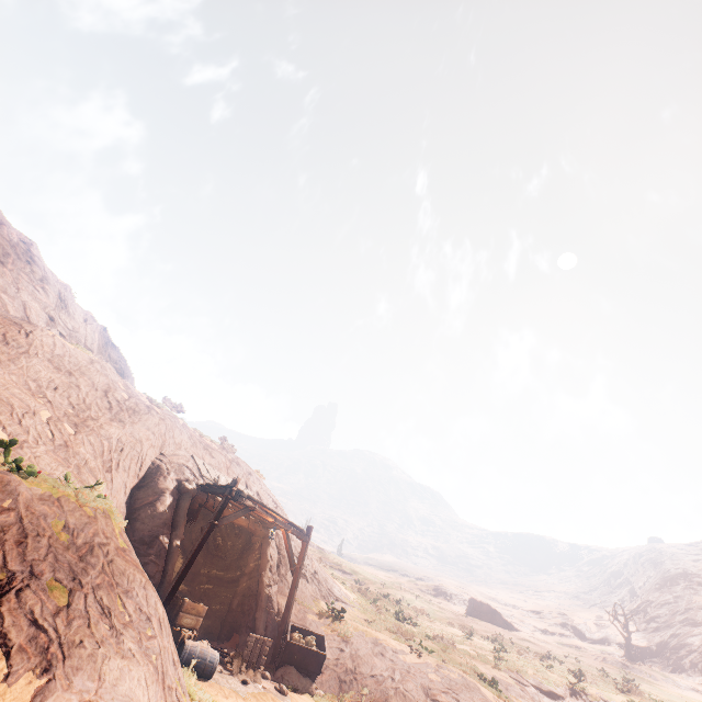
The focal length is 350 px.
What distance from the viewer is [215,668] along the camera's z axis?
30.2 ft

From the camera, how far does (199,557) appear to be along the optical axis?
1761 cm

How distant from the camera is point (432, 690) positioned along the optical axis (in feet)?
40.1

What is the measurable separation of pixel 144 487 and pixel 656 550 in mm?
99487

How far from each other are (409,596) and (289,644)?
36.8 meters

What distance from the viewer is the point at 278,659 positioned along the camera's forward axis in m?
12.6

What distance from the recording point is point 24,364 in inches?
476

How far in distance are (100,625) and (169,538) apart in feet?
24.1

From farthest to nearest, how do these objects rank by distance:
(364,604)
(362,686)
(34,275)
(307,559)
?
1. (34,275)
2. (364,604)
3. (307,559)
4. (362,686)

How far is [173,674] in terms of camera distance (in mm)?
5961

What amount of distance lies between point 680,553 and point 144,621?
9855 cm

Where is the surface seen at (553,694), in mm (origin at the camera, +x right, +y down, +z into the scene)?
(11144, 18936, 19328)

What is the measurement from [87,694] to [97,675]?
28 centimetres

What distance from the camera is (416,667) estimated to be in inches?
514

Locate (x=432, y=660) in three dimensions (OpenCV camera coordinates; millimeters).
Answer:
(3187, 12083, 13688)

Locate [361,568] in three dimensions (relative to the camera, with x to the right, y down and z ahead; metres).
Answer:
(1.78, 37.10, 59.81)

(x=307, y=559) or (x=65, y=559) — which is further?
(x=307, y=559)

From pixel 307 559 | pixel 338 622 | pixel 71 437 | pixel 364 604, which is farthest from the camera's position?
pixel 364 604

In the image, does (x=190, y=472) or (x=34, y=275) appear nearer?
(x=190, y=472)

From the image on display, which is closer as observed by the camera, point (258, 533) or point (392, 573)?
point (258, 533)

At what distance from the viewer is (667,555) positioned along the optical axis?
68.4 metres

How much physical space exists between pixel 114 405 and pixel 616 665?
54832 millimetres

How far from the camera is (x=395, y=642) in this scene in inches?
566
